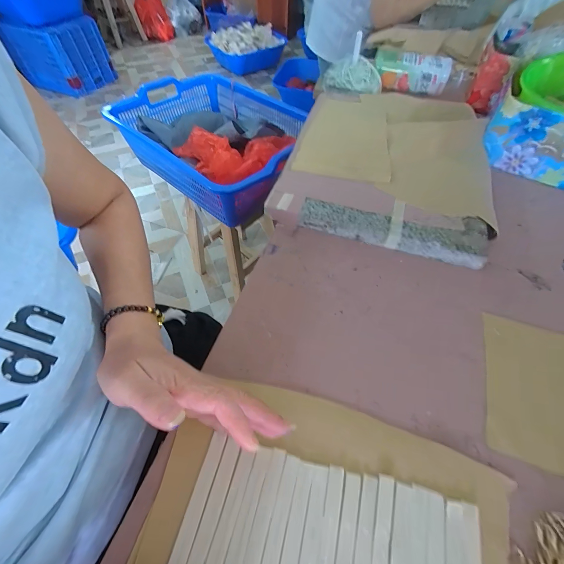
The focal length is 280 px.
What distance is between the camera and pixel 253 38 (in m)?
2.10

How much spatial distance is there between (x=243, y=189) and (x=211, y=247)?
2.376 feet

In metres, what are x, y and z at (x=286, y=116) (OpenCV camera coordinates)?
(0.012, -0.475, 0.803)

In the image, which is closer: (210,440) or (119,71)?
(210,440)

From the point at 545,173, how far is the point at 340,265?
399 millimetres

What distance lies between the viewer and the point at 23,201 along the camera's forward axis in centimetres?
18.9

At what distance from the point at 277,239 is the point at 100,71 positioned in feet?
8.26

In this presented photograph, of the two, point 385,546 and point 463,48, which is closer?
point 385,546

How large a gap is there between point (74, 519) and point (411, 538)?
0.877ft

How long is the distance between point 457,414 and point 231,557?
0.23 meters

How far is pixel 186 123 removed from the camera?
2.822ft

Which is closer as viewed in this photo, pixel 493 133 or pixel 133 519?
pixel 133 519

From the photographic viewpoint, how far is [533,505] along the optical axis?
23.3cm

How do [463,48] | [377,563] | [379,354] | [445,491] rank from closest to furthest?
1. [377,563]
2. [445,491]
3. [379,354]
4. [463,48]

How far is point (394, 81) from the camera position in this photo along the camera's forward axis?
63.2cm

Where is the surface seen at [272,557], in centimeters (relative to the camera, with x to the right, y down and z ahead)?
(-0.8, 21.3, 21.5)

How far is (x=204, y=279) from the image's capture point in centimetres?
118.4

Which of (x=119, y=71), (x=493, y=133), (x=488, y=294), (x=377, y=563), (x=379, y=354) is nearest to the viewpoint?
(x=377, y=563)

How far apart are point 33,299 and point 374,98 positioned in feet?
2.13

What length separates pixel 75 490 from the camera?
218 millimetres

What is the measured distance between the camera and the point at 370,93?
0.59 meters

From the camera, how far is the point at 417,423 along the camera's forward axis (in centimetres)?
26.7

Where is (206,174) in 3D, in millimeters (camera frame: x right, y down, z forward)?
(-166, -236, 612)
